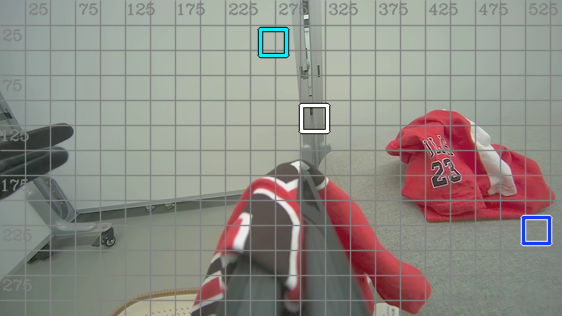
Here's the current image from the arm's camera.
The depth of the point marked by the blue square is 25 cm.
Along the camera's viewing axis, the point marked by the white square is 79 cm out.
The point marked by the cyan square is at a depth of 68 cm.
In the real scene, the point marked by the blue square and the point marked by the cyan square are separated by 68 cm, point to point.
